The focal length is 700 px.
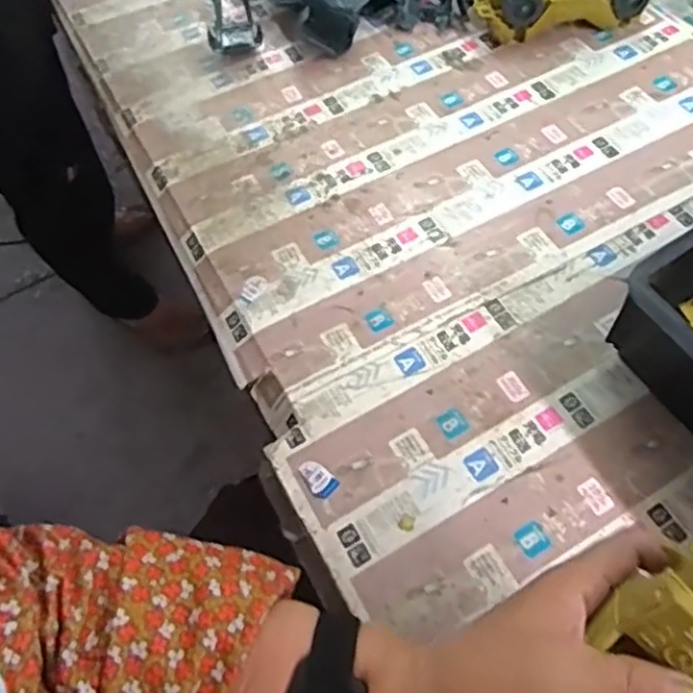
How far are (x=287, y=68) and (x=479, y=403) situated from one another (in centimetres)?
42.8

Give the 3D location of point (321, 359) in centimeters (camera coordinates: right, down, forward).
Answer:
(-1.9, 1.0, 55.1)

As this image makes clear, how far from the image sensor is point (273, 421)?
54.9 cm

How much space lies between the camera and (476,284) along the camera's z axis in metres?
0.574

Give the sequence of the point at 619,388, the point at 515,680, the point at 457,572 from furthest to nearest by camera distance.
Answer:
the point at 619,388, the point at 457,572, the point at 515,680

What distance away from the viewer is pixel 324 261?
59.5 cm

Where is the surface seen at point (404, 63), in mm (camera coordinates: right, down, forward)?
(61, -299, 717)

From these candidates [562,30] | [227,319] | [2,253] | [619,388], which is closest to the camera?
[619,388]

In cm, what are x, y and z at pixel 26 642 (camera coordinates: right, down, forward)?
(-14.3, 13.1, 32.7)

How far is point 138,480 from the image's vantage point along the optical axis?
4.342 ft

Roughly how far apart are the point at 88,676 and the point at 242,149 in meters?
0.480

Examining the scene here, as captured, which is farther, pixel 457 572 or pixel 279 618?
pixel 457 572

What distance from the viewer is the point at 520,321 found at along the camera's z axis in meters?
0.556

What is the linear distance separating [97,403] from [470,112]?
0.975m

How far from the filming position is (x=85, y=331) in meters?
1.383

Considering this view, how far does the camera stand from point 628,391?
1.721ft

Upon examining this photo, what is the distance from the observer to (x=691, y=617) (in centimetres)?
31.0

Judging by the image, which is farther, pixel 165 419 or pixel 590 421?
pixel 165 419

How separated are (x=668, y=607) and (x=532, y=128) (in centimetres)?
47.0

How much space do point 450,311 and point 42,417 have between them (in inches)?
40.73

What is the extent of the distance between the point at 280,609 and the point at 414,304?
0.926 ft

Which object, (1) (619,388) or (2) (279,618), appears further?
(1) (619,388)

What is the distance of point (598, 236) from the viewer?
1.916 ft
